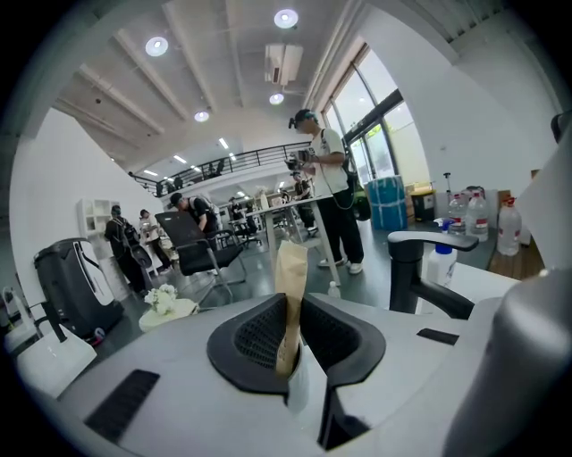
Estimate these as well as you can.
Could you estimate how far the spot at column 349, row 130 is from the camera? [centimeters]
It's about 343.4 cm away.

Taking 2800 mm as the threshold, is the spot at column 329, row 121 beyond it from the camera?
yes

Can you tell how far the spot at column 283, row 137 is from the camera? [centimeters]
It's about 512.1 cm away.

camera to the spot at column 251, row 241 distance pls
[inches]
Estimated at 140.6 in.

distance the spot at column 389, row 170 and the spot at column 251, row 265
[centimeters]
Approximately 375.8 cm.

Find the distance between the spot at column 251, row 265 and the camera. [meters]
Estimated at 2.051 m.

